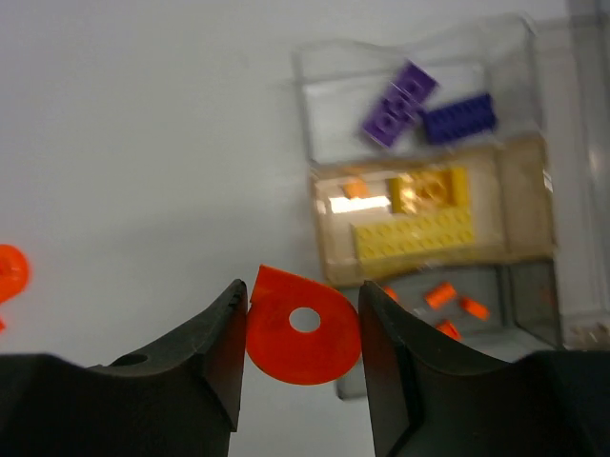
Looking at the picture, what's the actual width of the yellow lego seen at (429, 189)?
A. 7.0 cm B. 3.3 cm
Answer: B
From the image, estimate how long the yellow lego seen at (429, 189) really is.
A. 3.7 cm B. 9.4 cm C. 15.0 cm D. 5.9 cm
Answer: D
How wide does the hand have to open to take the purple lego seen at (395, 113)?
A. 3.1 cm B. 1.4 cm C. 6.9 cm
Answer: A
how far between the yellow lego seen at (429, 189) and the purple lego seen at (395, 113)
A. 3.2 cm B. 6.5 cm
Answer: B
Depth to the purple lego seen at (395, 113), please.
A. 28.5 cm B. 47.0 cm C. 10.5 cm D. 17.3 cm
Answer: A
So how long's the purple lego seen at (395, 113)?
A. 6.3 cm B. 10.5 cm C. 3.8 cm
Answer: A
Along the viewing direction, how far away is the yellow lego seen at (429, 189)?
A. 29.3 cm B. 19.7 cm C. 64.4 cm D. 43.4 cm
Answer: A
